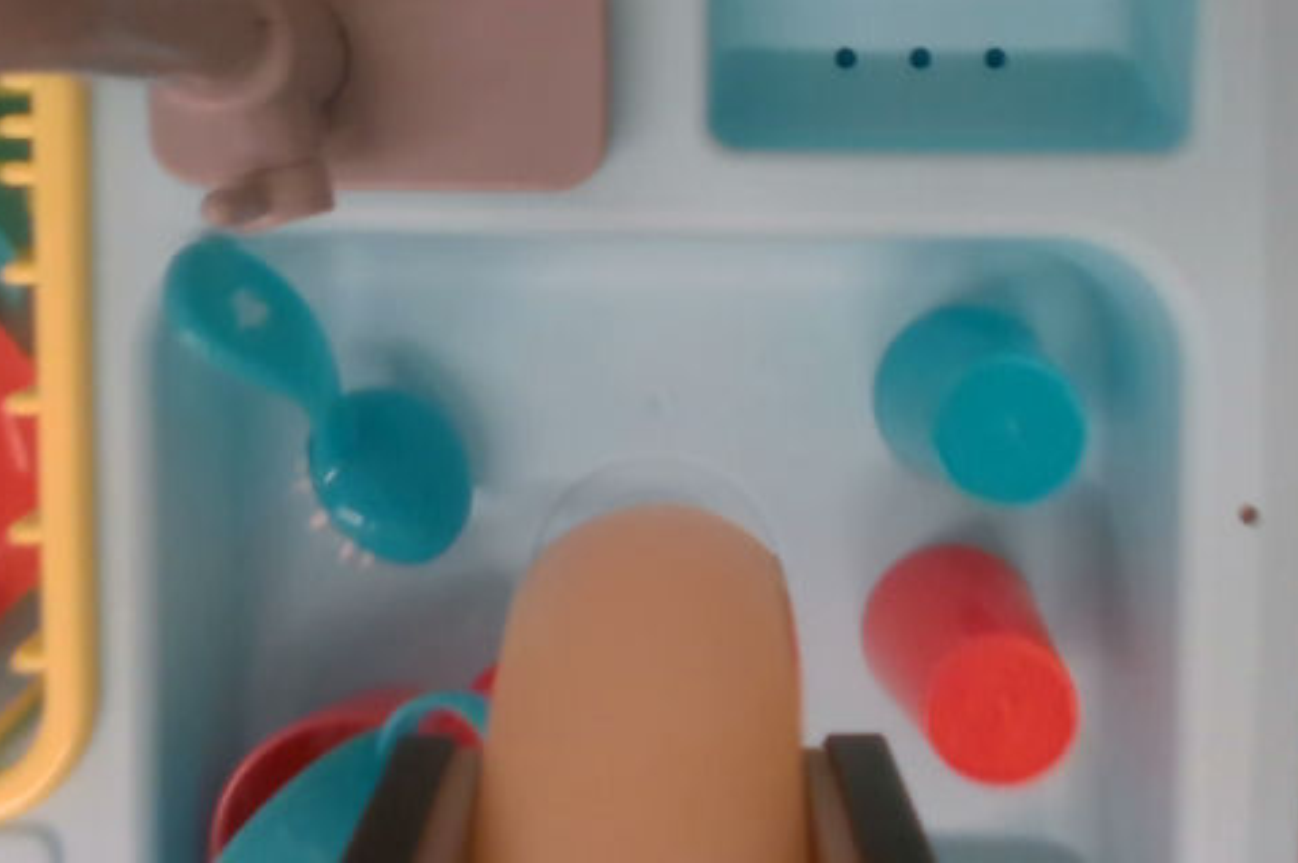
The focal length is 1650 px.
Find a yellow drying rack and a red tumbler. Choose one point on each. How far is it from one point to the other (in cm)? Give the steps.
Yellow drying rack: at (58, 660), depth: about 32.0 cm
Red tumbler: at (957, 644), depth: about 33.1 cm
Gap in the image plane: about 17.4 cm
Depth gap = 33.1 - 32.0 = 1.1 cm
Total distance = sqrt(gap in the image plane^2 + depth gap^2) = sqrt(17.4^2 + 1.1^2) = 17.4 cm
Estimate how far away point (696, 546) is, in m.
0.165
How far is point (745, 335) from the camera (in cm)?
37.8
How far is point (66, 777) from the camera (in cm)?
32.4
